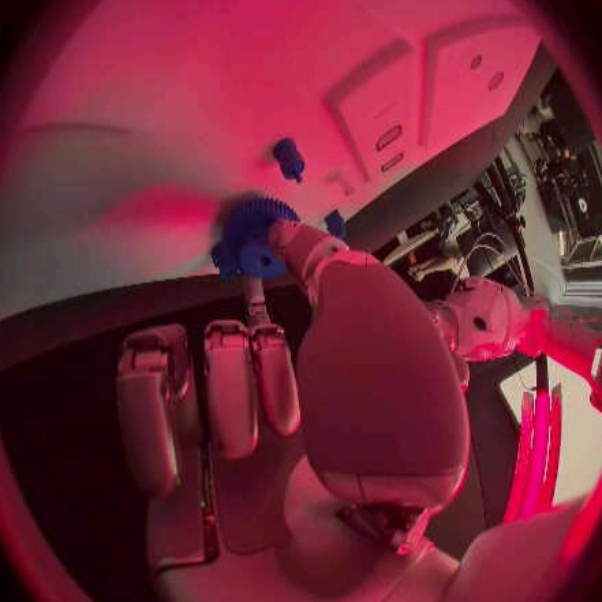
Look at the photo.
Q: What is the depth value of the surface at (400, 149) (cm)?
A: 13 centimetres
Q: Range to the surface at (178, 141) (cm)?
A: 6 centimetres
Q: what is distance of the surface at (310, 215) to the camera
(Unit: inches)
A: 7 inches
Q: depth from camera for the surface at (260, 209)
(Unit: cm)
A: 12 centimetres
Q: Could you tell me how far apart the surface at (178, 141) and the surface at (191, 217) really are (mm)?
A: 49 millimetres
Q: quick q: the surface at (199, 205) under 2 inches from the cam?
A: no
